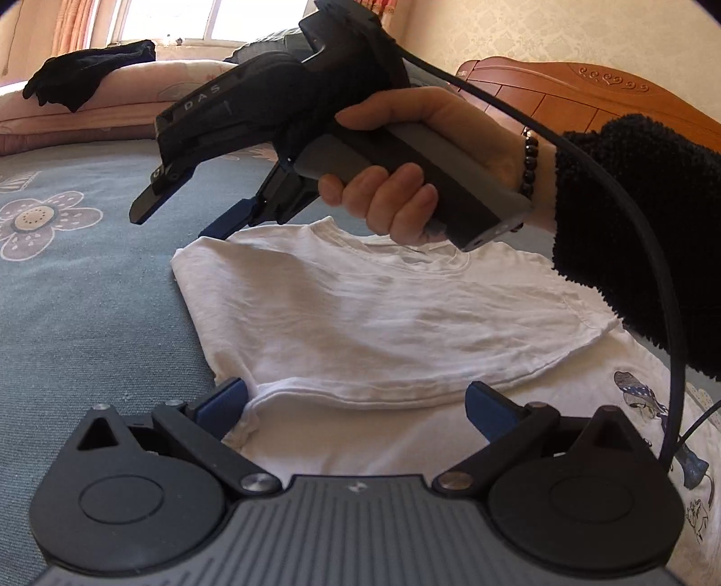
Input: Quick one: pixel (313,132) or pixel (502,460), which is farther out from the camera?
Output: pixel (313,132)
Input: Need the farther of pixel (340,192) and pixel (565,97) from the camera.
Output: pixel (565,97)
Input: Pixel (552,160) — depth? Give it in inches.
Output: about 6.2 inches
